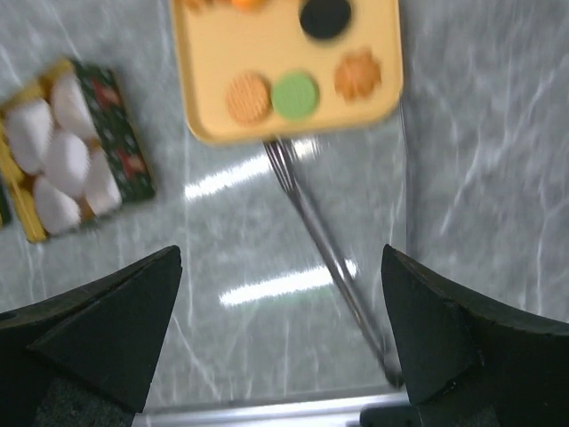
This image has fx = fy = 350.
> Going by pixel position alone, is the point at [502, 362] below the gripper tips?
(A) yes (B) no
A
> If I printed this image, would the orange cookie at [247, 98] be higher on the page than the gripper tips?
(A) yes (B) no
A
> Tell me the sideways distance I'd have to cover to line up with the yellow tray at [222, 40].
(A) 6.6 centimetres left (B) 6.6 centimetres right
A
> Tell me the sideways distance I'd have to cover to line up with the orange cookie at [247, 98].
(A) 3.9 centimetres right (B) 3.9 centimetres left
B
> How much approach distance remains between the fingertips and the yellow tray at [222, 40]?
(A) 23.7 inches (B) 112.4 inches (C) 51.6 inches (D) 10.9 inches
D
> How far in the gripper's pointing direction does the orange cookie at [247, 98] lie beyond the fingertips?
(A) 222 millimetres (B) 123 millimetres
A
